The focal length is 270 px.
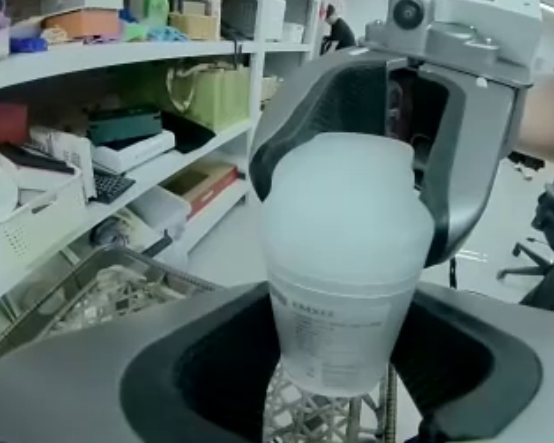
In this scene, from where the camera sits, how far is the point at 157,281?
0.528 metres

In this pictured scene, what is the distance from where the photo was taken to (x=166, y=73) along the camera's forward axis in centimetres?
105.5

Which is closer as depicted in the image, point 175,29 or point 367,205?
point 367,205

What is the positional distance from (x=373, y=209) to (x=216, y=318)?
62 mm

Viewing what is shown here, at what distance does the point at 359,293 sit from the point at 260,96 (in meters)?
1.509

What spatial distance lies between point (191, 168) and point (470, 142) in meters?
1.629

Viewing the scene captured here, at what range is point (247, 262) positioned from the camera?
4.830ft

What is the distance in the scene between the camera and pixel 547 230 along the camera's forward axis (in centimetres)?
100.0

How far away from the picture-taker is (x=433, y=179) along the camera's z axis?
70 millimetres

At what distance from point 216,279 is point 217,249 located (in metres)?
0.202

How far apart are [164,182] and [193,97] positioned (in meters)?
0.544

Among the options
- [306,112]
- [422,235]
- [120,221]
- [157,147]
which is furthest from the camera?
[120,221]

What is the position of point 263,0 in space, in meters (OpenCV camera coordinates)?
(-0.115, -1.062, 1.036)

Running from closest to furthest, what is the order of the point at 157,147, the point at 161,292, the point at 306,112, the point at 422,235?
the point at 422,235 → the point at 306,112 → the point at 161,292 → the point at 157,147

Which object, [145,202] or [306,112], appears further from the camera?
[145,202]

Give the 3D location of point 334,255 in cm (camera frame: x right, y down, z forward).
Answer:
(1.5, 1.0, 7.4)

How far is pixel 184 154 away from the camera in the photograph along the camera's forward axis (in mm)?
1018

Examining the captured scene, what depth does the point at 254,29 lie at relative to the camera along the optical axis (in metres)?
1.254

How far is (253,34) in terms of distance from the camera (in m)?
1.274

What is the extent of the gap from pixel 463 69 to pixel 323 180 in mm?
97

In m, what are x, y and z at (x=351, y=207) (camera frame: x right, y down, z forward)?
(0.021, -0.003, 0.073)

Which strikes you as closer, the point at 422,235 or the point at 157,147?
the point at 422,235

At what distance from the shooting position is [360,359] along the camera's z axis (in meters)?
0.101
